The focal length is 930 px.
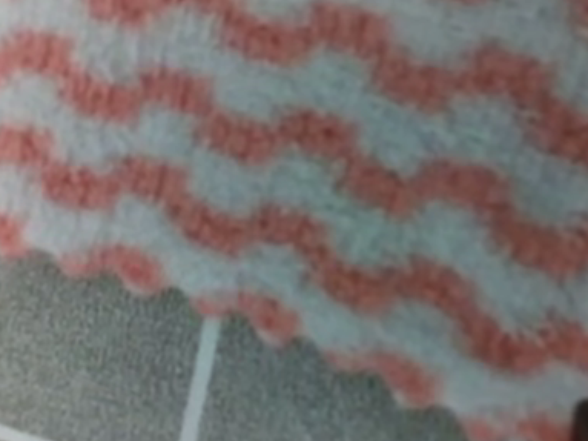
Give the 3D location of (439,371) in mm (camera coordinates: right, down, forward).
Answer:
(21, 21, 131)

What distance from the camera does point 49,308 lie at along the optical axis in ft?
0.495

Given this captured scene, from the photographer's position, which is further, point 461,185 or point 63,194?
point 63,194

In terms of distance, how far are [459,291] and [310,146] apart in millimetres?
29

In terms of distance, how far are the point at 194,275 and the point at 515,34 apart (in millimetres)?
58

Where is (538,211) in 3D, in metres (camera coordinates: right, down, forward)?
(0.033, -0.001, 0.125)

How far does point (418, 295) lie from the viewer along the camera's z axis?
0.428 feet

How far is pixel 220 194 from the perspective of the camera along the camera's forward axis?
0.454ft

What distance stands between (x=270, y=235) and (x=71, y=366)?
0.136 feet

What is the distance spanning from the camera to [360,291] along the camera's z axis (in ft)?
0.437

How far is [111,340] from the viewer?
0.485 feet

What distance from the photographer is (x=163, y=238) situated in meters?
0.142

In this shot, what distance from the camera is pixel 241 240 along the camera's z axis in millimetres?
138

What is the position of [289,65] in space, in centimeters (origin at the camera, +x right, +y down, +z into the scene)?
(-0.1, -2.2, 13.2)

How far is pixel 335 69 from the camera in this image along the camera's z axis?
130 millimetres

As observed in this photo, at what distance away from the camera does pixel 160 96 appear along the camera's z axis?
139mm

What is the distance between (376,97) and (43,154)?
5.4cm
